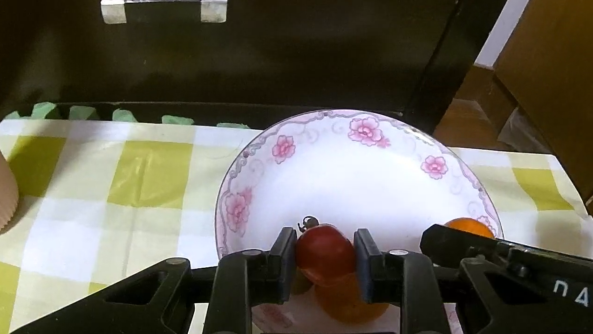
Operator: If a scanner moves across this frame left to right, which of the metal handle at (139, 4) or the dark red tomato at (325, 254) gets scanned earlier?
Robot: the metal handle
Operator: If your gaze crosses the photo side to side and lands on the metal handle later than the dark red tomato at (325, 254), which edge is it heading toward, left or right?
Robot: left
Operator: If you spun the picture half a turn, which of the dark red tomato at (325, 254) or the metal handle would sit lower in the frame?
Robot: the metal handle
